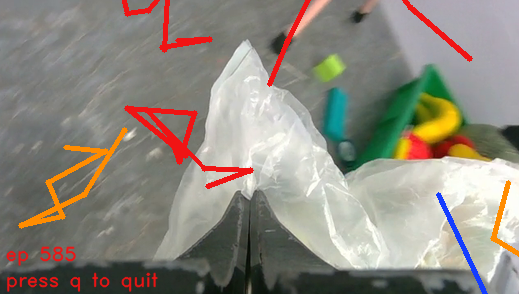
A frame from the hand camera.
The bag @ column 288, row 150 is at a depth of 15.7 cm.
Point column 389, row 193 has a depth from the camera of 19.1 cm.
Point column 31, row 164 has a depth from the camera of 22.9 cm.
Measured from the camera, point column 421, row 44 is 70.0 cm away.
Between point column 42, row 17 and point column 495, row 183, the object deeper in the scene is point column 42, row 17.
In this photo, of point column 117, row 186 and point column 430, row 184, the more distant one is point column 117, row 186.
